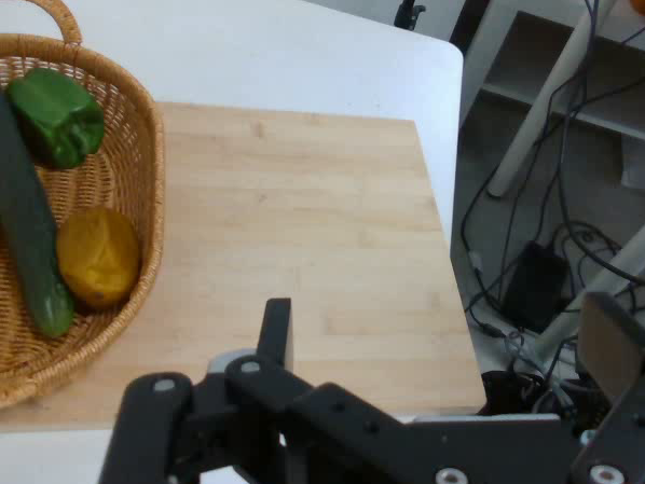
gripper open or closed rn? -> Open
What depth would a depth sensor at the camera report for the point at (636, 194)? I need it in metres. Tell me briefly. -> Close to 1.751 m.
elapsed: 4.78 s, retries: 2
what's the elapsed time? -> The elapsed time is 4.78 s.
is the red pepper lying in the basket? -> The pepper in the basket is green, not red.
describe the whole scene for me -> A wicker basket holding a green pepper, a cucumber and a round yellow item sits at the left, partly over a light wooden board on a white table. Black gripper parts show along the bottom of the view. To the right of the table, black cables and a dark box-like adapter lie near the floor.
